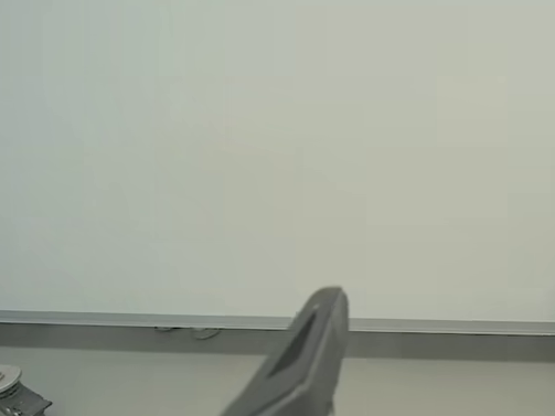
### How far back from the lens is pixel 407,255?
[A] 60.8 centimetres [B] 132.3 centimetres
A

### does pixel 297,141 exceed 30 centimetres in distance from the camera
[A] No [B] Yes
B

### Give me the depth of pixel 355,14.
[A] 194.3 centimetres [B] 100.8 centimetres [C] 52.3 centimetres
C

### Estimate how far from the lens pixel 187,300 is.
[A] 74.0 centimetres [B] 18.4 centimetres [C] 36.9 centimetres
A

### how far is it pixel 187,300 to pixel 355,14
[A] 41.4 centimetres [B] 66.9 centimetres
A

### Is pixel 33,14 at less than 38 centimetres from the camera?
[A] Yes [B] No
B

